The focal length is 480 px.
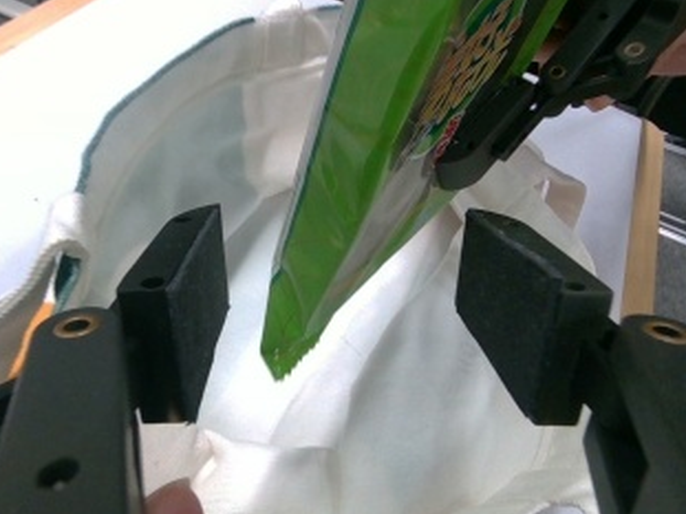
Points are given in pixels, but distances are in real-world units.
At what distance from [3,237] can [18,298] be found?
0.20 metres

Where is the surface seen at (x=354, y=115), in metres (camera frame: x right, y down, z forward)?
(0.002, -0.026, 0.089)

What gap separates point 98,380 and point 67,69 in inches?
15.83

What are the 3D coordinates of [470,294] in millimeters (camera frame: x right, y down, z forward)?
(30, 9, 114)

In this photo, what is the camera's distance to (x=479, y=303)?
0.11m

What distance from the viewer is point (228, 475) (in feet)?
0.56

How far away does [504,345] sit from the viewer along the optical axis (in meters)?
0.10

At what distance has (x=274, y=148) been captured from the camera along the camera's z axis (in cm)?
28.7

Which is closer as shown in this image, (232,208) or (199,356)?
(199,356)

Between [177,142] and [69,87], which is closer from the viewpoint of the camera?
[177,142]

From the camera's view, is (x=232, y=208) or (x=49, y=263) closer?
(x=49, y=263)

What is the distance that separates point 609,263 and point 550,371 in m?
0.31

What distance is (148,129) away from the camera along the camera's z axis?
0.630 ft

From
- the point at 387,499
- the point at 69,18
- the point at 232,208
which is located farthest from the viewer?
the point at 69,18

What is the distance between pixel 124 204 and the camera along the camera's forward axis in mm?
184

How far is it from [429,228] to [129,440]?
0.29 meters

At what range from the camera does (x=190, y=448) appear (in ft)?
0.56

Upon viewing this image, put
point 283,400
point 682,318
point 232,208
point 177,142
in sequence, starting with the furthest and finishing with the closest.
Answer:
point 682,318 → point 232,208 → point 283,400 → point 177,142

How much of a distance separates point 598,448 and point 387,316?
0.22 metres

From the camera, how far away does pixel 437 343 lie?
0.24 meters

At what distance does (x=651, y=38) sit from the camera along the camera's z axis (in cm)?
15.9

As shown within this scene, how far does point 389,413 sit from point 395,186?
0.11 meters

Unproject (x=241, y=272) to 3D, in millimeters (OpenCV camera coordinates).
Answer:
(-62, 9, 290)
